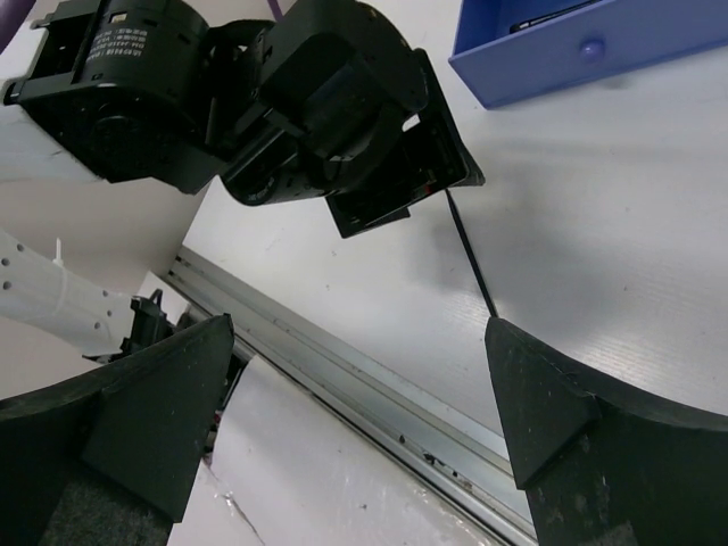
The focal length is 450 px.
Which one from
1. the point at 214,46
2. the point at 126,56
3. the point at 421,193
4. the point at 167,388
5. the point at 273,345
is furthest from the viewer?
the point at 273,345

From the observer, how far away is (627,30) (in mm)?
333

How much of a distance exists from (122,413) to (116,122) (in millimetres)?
146

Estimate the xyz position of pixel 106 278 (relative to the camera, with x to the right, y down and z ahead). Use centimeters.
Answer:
(-47.1, 1.5, 77.9)

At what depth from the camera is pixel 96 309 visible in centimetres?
45.0

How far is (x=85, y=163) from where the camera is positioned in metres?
0.212

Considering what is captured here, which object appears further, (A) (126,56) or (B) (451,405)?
(B) (451,405)

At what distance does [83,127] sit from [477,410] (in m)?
0.317

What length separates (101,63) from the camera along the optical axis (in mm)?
180

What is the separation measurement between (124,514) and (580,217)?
0.353 metres

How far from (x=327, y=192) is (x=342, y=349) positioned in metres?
0.237

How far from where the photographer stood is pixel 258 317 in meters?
0.595

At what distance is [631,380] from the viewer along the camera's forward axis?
0.968 feet

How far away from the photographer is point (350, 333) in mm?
469

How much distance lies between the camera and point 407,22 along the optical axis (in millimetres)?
586

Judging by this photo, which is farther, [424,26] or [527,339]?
[424,26]

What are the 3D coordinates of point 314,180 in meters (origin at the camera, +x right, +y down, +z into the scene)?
(-0.033, -0.050, 0.249)
